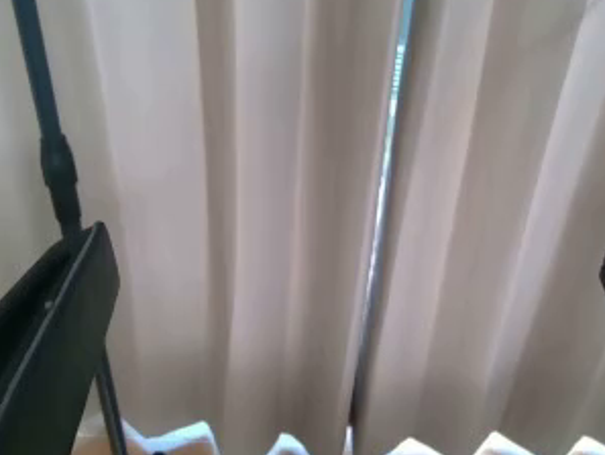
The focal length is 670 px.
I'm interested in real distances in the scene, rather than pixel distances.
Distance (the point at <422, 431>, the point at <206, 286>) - 565 millimeters
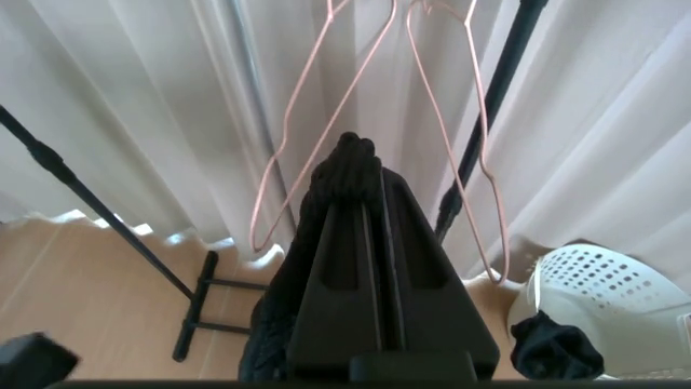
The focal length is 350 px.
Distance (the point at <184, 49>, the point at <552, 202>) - 940 millimeters
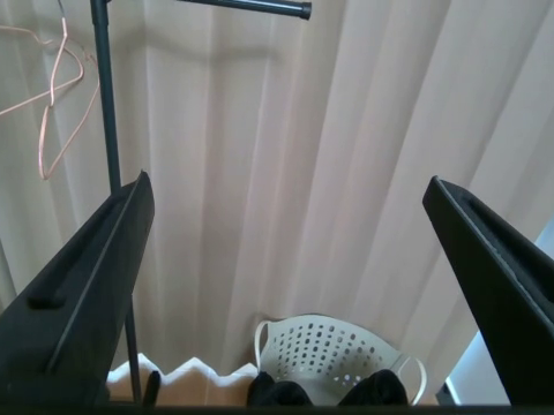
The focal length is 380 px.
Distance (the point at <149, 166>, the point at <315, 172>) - 392 millimeters
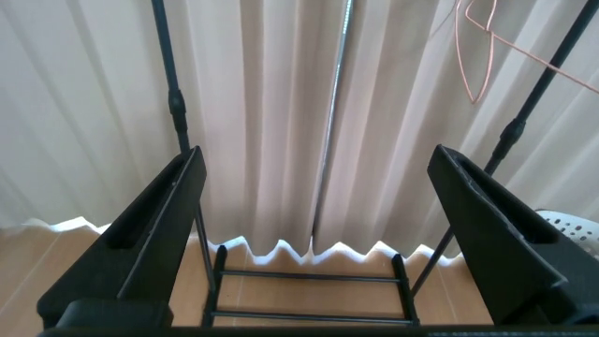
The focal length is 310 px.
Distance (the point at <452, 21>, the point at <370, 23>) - 200 millimeters
